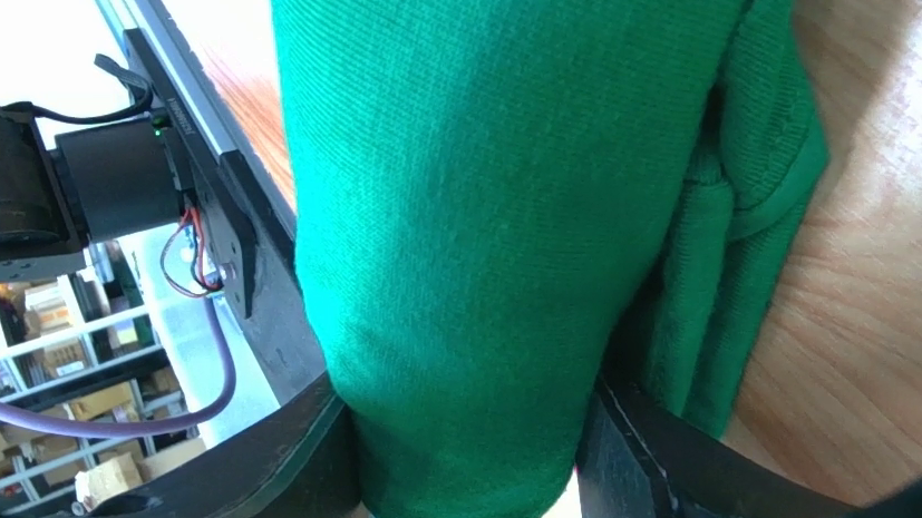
The range from the camera to the thick green roll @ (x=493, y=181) is 91 mm.
Measured sideways from the fingers, the position of the thick green roll is 3 mm right.
